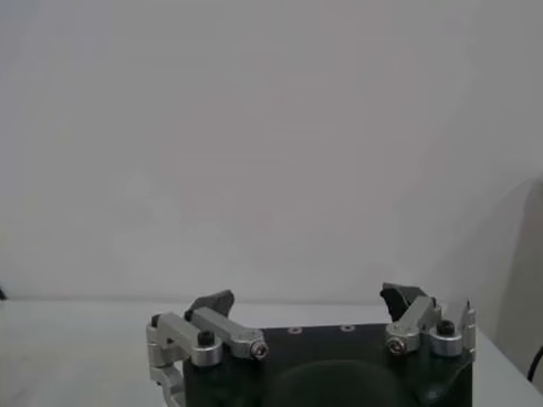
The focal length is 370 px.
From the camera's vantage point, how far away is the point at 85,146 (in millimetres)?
551

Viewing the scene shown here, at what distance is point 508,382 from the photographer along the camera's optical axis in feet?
1.23

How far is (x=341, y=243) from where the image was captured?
0.55m

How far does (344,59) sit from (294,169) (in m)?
0.17

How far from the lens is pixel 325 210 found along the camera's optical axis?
0.54m

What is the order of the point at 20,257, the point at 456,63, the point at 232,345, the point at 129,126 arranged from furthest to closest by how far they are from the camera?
the point at 20,257, the point at 129,126, the point at 456,63, the point at 232,345

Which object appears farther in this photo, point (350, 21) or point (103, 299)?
point (103, 299)

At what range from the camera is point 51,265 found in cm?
59.5

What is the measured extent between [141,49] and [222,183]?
0.708ft

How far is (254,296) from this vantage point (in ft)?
1.91

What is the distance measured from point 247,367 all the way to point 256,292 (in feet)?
1.47

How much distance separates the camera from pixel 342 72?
49.8 cm

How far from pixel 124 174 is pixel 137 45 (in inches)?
7.18

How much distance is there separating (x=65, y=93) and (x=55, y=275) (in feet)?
0.94

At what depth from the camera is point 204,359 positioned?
5.48 inches

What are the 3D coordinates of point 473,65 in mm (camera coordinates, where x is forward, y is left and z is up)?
(481, -275, 187)

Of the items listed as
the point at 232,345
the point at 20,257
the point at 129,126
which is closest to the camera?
the point at 232,345

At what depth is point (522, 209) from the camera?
0.52 m

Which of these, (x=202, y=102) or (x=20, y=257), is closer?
(x=202, y=102)

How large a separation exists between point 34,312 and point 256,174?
39.0 cm

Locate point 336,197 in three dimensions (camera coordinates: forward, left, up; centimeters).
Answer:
(53.6, -9.7, 0.9)

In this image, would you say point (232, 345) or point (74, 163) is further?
point (74, 163)

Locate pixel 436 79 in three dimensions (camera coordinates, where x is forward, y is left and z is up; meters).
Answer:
(0.489, -0.226, 0.170)
